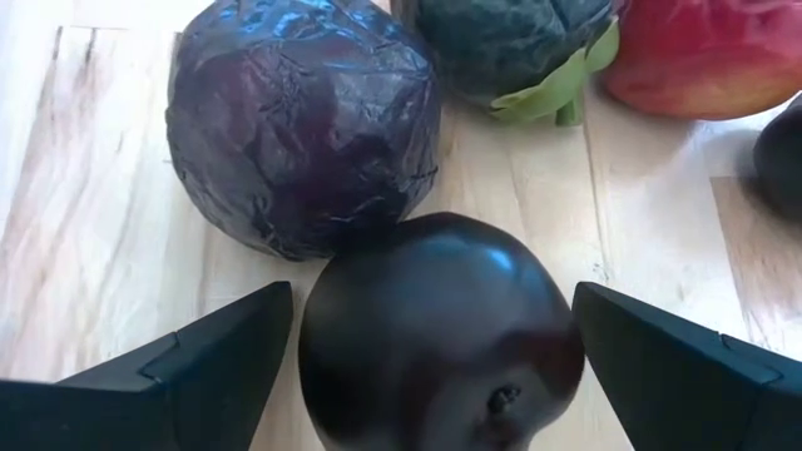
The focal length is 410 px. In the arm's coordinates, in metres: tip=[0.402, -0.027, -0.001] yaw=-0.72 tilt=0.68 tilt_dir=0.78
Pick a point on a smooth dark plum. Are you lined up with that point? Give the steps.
Smooth dark plum: at (439, 331)
Spot straight below the gripper: (441, 300)
Offset right in the image ≈ -0.005 m
Offset up in the image ≈ -0.011 m
Image right, in the arm's axes = (cos(yaw), sin(yaw)) = (cos(-0.72), sin(-0.72)) = (0.752, -0.659)
Image up, in the arm's axes = (-sin(yaw), cos(yaw)) = (0.659, 0.752)
Move = offset right × image right + offset up × image up = -0.005 × (0.752, -0.659) + (-0.011) × (0.659, 0.752) = (-0.011, -0.005) m
New position = tip + move = (0.402, -0.027) + (-0.011, -0.005) = (0.391, -0.032) m
Length of the move = √((-0.011)² + (-0.005)²) = 0.012 m
Lined up (within 0.02 m)? 0.012 < 0.02, so yes
